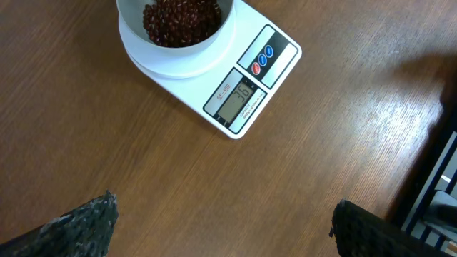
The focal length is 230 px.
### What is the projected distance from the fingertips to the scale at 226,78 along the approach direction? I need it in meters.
0.22

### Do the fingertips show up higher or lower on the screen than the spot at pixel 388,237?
higher

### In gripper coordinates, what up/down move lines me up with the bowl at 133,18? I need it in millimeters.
up 70

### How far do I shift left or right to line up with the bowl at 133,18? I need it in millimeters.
left 105

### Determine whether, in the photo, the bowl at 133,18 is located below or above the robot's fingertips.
above

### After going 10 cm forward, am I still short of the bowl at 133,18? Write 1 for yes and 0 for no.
1

